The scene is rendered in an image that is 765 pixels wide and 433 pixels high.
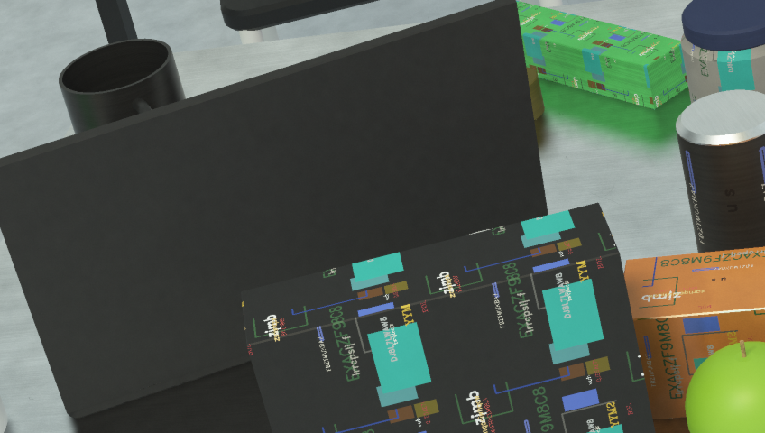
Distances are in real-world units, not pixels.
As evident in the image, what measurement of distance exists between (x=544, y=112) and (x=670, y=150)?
0.130 m

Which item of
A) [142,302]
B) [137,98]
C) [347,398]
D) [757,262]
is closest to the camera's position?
[347,398]

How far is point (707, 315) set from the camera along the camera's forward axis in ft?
4.396

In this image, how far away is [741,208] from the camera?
56.48 inches

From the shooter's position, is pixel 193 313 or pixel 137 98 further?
pixel 137 98

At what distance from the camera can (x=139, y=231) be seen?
1.447 meters

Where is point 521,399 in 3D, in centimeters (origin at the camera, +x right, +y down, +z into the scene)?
(7.8, 10.2, 129.2)

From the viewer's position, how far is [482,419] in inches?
51.01

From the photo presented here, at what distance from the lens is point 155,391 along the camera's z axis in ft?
5.028

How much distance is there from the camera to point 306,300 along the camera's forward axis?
1.283 metres

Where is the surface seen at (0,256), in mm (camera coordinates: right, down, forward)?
(-289, 30, 1752)

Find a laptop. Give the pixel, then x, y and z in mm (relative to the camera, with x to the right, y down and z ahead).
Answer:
(263, 197), at (-75, -12, 1461)

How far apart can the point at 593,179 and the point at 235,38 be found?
2.381 metres

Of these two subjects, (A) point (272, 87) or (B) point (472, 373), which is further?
(A) point (272, 87)

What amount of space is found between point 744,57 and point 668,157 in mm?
163

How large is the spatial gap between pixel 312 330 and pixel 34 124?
267.0cm

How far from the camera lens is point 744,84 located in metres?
1.519

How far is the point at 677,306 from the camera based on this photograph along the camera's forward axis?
135.2cm
